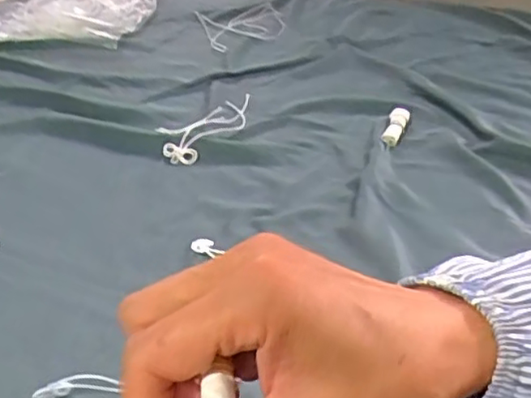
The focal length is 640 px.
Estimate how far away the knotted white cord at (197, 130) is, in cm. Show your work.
Edge pixels: (161, 151), (246, 118)
Actual size ≈ 9.8 cm
Apparent size = √((246 - 161)² + (151 - 118)²) = 91 px
Depth = focal length · actual size / apparent size = 640 · 9.8 / 91 = 68.9 cm
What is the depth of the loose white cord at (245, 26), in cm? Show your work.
Edge pixels: (204, 32), (284, 22)
Actual size ≈ 11.6 cm
Apparent size = √((284 - 204)² + (32 - 22)²) = 81 px
Depth = focal length · actual size / apparent size = 640 · 11.6 / 81 = 91.7 cm
